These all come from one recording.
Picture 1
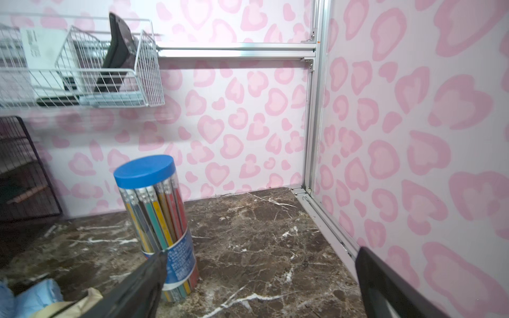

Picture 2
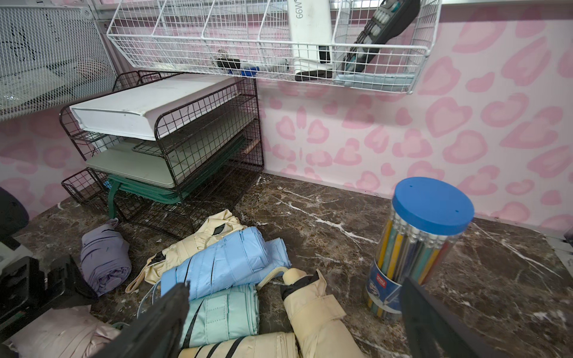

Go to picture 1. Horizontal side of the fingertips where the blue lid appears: left
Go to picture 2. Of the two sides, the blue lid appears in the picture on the right.
